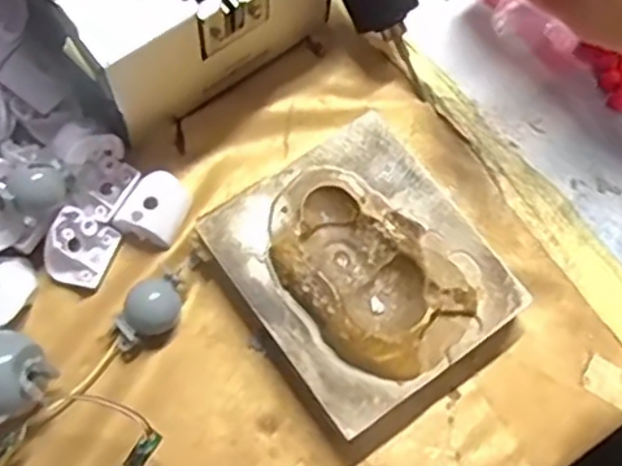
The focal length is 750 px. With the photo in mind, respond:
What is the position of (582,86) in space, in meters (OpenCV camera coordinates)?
(0.140, -0.076, 0.396)

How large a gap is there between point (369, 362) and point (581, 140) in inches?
6.52

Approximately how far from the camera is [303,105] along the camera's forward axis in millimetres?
384

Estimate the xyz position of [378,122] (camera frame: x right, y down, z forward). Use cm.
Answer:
(3.2, -5.2, 35.7)

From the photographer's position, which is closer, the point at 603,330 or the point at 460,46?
the point at 603,330

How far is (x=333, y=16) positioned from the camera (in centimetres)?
40.2

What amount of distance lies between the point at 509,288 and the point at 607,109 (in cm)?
12.4

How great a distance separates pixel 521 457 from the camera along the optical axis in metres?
0.333

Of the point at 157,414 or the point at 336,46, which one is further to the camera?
the point at 336,46

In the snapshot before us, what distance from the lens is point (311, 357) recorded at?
318mm

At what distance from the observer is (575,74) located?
0.398 metres

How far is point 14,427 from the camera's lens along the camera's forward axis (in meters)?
0.312

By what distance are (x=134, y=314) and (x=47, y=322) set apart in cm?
4.6

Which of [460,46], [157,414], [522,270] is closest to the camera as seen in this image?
[157,414]

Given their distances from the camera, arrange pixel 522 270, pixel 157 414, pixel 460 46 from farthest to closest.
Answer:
pixel 460 46 → pixel 522 270 → pixel 157 414

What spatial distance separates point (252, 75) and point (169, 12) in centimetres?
8.6

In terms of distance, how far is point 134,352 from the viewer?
33.8 centimetres

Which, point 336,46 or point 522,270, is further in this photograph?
point 336,46

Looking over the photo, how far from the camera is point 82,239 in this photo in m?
0.350

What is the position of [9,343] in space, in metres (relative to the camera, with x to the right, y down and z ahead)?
(-0.126, 0.046, 0.310)

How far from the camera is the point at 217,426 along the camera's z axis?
32.9 centimetres

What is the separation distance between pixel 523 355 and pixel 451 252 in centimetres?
6.0

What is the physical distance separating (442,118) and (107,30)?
0.171 m
